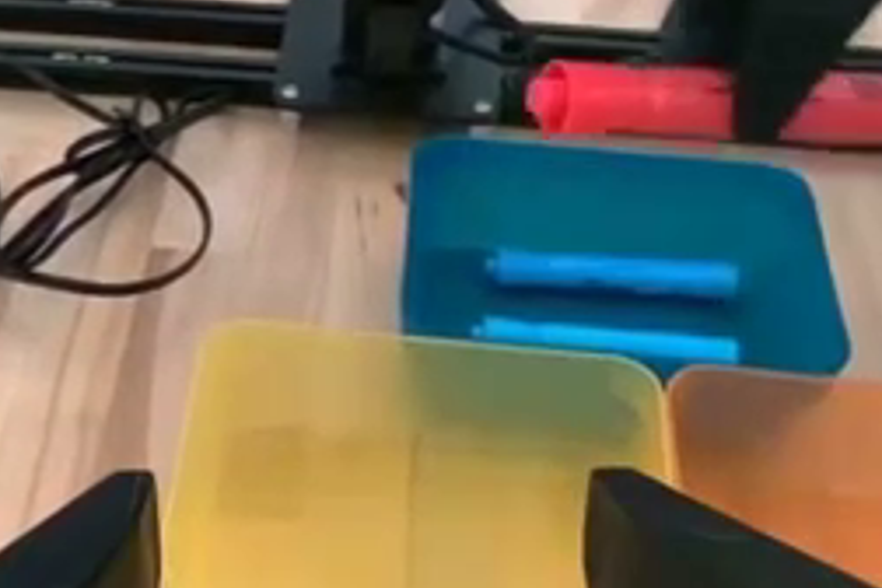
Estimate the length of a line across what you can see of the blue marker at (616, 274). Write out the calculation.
Actual size ≈ 12.0 cm
Opposite edges: (487, 268), (739, 281)
Size in pixels = √((739 - 487)² + (281 - 268)²) = 252 px
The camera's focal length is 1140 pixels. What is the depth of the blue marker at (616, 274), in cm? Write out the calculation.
Distance = focal length × actual size / size in pixels = 1140 × 12.0 / 252 = 54.3 cm
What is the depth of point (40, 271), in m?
0.573
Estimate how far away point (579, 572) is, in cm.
46.8
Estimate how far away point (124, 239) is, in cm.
58.5
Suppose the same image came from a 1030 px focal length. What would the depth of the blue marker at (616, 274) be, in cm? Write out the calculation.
Distance = focal length × actual size / size in pixels = 1030 × 12.0 / 252 = 49.0 cm
